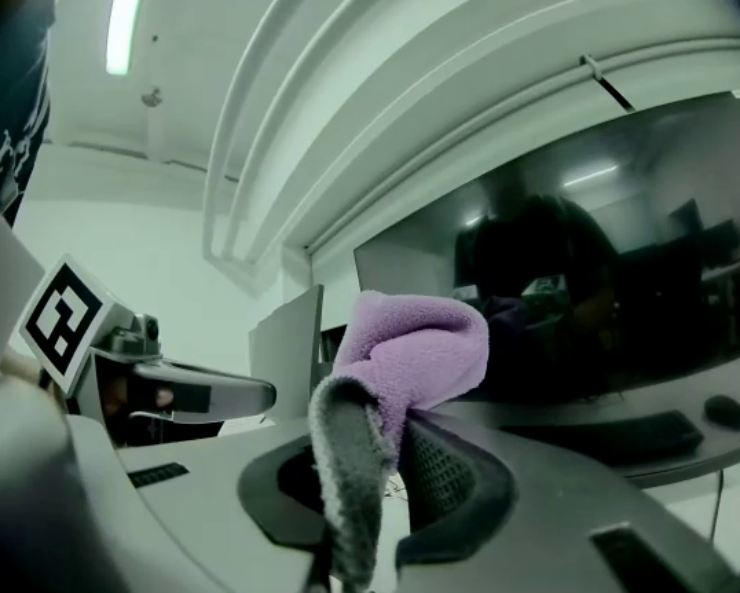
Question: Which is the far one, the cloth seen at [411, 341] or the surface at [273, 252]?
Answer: the surface at [273, 252]

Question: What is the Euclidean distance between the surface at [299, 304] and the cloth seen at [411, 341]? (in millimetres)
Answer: 467 millimetres

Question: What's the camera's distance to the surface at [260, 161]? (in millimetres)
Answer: 956 millimetres

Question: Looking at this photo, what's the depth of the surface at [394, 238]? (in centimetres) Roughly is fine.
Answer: 31 centimetres

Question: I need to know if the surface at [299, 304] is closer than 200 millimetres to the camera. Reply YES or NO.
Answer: NO

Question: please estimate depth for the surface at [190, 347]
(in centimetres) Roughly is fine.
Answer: 152 centimetres

